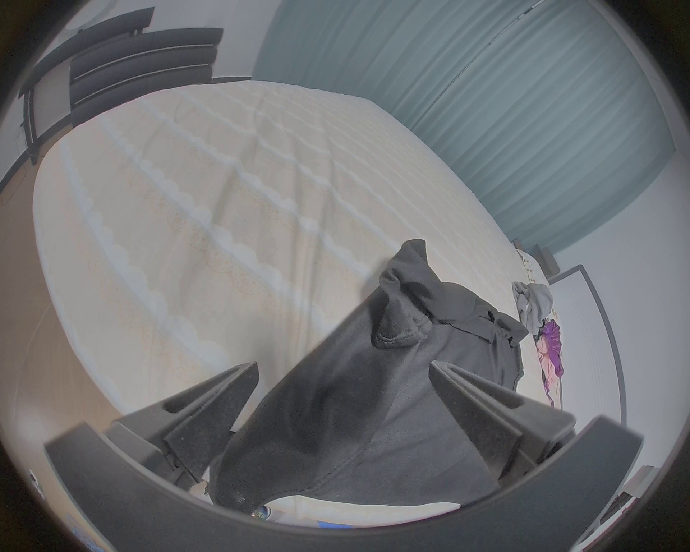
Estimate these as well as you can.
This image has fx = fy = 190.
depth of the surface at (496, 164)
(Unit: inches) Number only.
39.6
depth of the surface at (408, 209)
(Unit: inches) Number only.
13.1
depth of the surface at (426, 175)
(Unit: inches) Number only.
20.6
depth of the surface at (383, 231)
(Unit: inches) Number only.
10.2
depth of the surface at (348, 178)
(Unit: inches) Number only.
10.9
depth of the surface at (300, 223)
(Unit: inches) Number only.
7.5
